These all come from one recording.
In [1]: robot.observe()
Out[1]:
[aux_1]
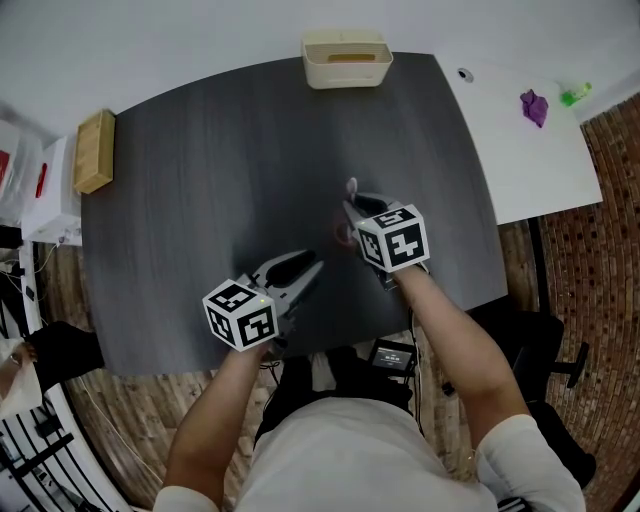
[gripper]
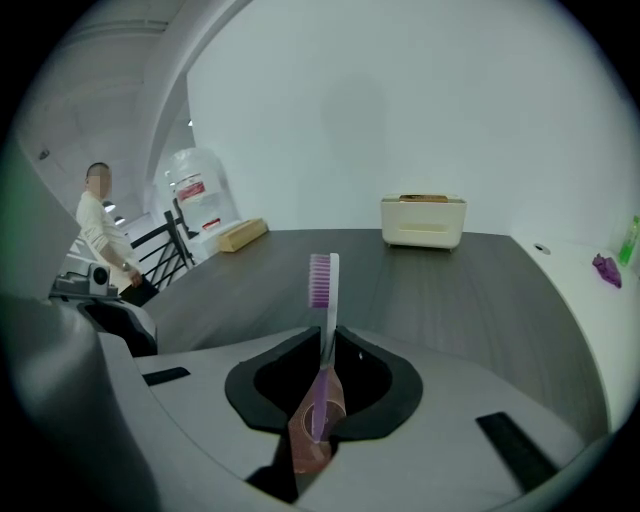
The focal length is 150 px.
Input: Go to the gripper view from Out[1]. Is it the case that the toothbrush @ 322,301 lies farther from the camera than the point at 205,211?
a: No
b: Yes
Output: a
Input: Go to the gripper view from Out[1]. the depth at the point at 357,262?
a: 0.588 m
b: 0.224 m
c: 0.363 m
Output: c
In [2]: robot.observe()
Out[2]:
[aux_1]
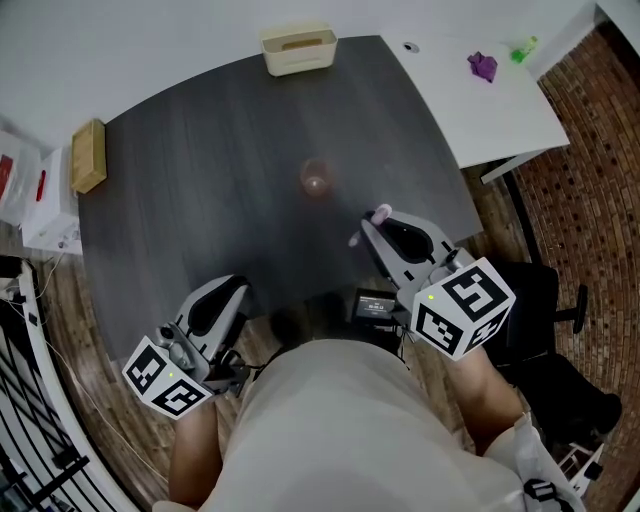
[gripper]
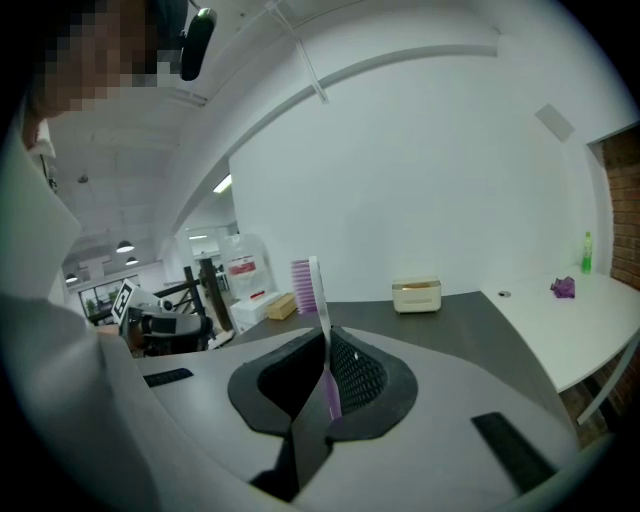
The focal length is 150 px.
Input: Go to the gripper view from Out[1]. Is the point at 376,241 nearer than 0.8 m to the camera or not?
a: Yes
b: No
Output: a
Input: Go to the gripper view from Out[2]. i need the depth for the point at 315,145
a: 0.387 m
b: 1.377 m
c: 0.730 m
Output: c
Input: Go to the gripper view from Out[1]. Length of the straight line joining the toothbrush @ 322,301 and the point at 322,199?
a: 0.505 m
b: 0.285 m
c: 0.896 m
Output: a
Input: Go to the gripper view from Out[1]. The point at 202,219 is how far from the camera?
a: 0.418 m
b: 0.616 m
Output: b
